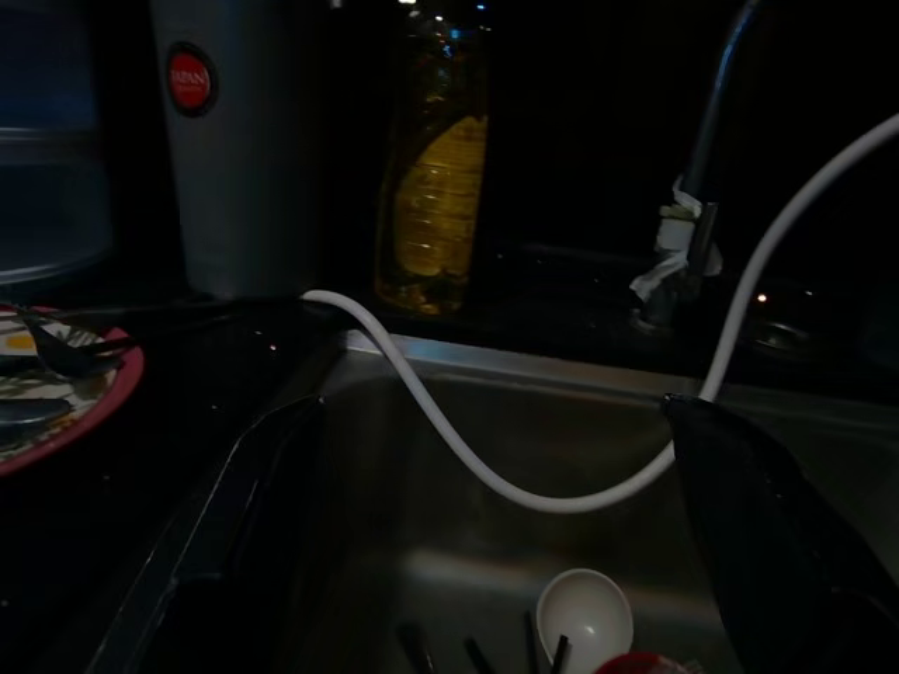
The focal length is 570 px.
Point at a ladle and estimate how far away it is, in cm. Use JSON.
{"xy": [585, 615], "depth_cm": 45.1}
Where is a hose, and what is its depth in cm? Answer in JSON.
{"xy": [464, 448], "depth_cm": 43.1}
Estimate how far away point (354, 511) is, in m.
0.445
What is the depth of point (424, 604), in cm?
47.6
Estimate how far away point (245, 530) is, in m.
0.068
